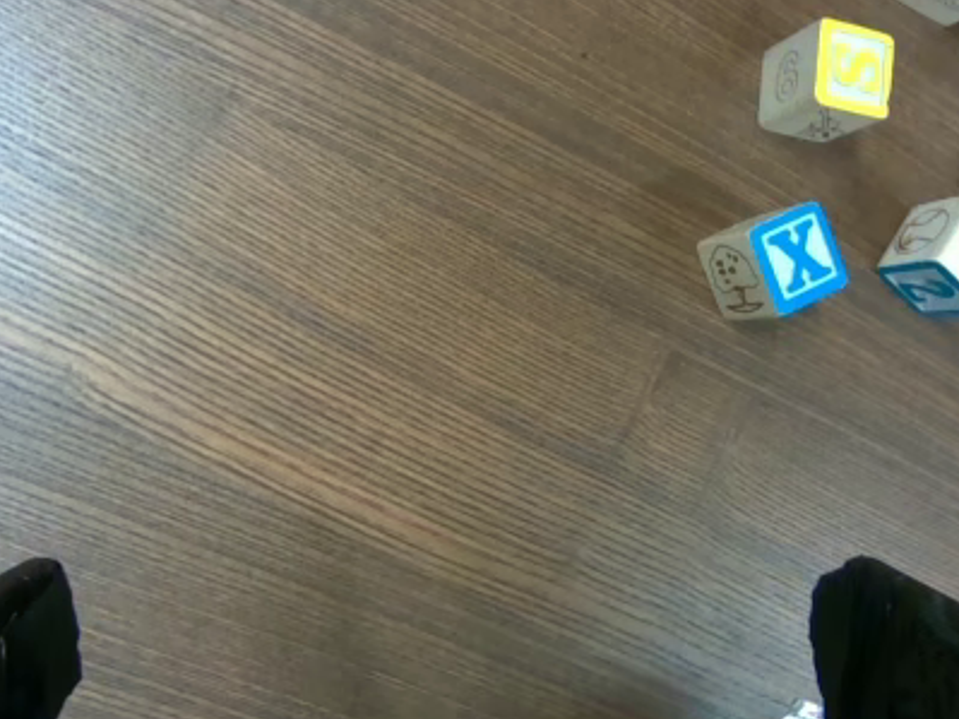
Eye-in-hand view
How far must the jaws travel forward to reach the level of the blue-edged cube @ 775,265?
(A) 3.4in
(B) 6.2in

B

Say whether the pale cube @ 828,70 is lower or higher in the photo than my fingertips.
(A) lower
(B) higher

B

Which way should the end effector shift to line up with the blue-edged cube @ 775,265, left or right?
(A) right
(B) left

A

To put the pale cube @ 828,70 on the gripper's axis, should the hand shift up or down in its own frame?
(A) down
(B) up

B

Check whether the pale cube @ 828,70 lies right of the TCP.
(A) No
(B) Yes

B

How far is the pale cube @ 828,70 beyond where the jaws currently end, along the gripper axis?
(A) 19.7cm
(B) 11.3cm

A

